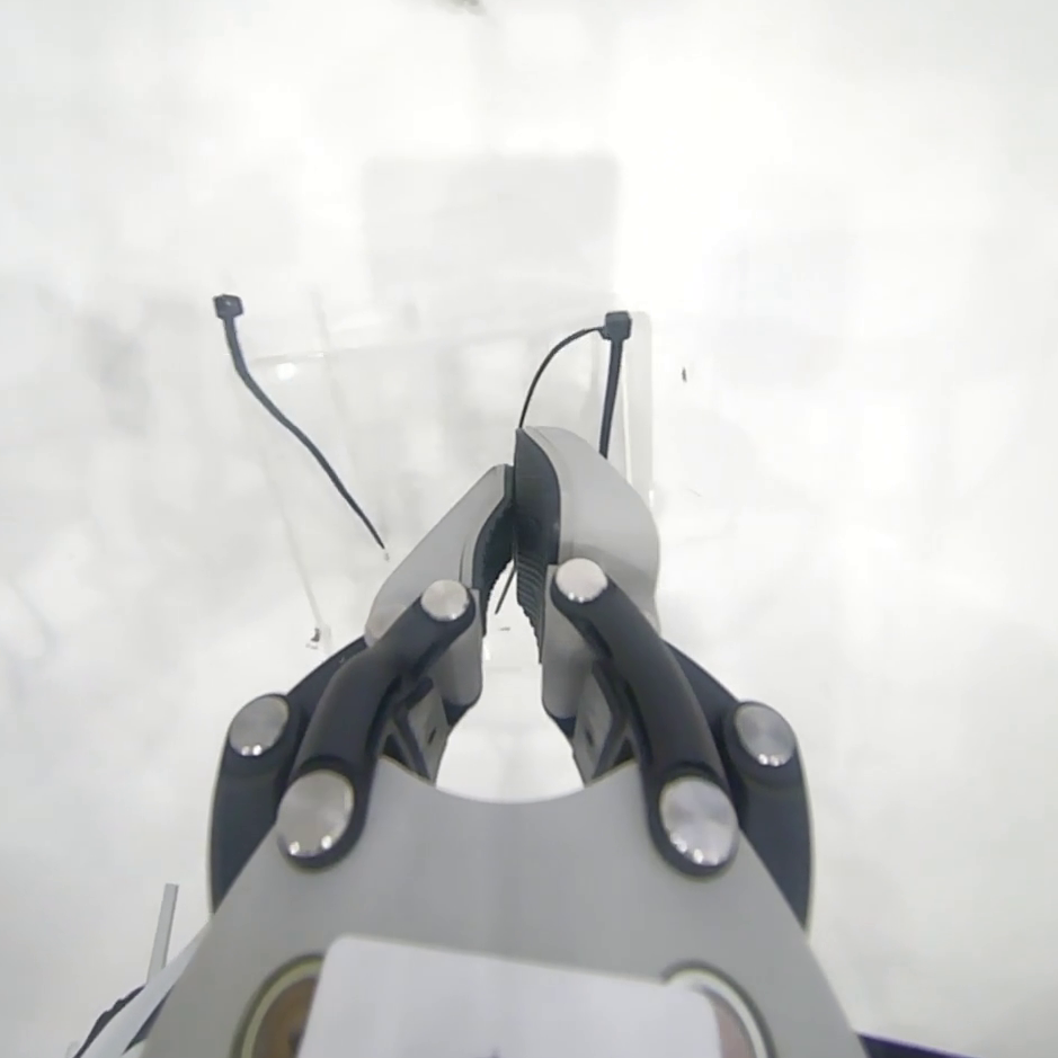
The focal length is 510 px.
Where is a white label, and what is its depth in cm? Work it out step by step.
Position in the image: (400, 1016)
Opposite edges: (310, 1014), (713, 1014)
Span in pixels = 713 - 310 = 403 px
Physical span ≈ 3.4 cm
Depth = focal length × physical span / span in pixels = 510 × 3.4 / 403 = 4.3 cm
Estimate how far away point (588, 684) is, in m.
0.085
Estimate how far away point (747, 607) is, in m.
0.173
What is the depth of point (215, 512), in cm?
18.1
